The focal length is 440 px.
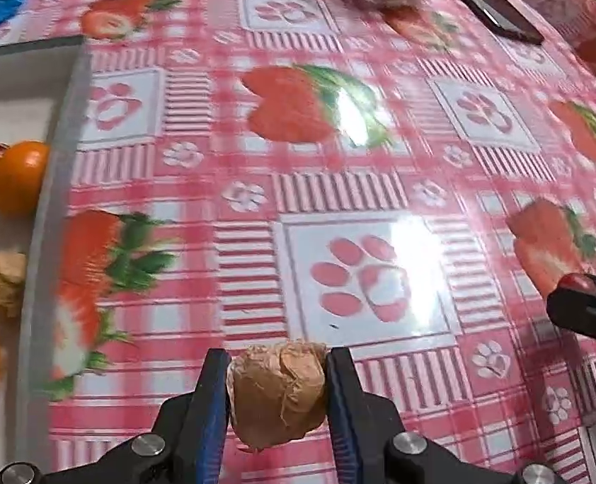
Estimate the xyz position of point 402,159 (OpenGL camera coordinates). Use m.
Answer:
(0.059, 0.046, -0.236)

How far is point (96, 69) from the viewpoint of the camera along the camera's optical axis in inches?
9.66

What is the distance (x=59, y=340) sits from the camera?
5.87 inches

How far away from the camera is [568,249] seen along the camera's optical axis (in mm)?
221

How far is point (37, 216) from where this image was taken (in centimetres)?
13.9

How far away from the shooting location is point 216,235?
0.616 ft

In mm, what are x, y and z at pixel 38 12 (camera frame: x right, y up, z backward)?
(-218, 199, -285)

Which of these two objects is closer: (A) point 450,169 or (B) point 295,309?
(B) point 295,309

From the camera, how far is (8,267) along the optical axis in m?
0.13

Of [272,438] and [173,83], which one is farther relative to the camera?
[173,83]

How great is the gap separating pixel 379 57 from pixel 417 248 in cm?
16.9

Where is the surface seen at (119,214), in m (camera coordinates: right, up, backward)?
(-0.081, 0.013, -0.186)

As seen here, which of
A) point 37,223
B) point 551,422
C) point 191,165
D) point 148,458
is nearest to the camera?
point 148,458

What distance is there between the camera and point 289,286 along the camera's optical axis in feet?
0.59

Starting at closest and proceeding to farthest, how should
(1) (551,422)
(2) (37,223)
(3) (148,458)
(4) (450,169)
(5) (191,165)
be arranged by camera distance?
1. (3) (148,458)
2. (2) (37,223)
3. (1) (551,422)
4. (5) (191,165)
5. (4) (450,169)

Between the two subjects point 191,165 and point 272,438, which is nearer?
point 272,438

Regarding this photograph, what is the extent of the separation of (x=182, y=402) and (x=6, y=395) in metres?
0.09

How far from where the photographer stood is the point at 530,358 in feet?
0.58

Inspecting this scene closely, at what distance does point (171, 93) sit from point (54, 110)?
0.07 m

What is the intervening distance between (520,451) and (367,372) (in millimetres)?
78

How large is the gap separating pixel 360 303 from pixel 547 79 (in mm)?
325

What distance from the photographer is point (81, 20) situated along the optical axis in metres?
0.28

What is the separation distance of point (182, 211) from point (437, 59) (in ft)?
0.80
